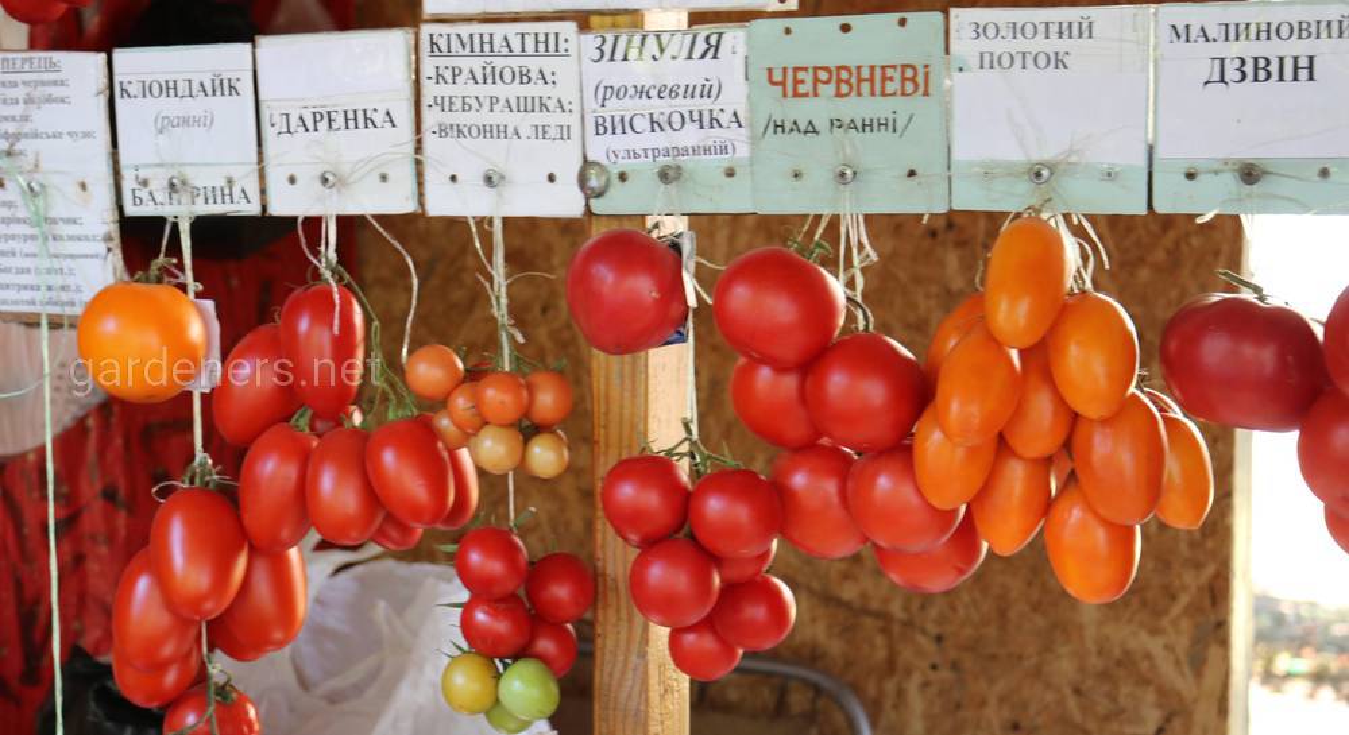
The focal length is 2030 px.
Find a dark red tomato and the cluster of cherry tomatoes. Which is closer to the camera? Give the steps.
Dark red tomato: at (1243, 362), depth ≈ 98.5 cm
Cluster of cherry tomatoes: at (703, 563), depth ≈ 109.4 cm
Depths: 98.5 < 109.4
Closer to the camera: dark red tomato
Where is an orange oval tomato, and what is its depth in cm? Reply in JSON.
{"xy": [1123, 460], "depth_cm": 98.7}
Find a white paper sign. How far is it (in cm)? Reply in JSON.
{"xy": [501, 119], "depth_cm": 110.4}
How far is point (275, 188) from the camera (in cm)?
114.3
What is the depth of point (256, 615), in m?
1.161
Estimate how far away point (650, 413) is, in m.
1.174
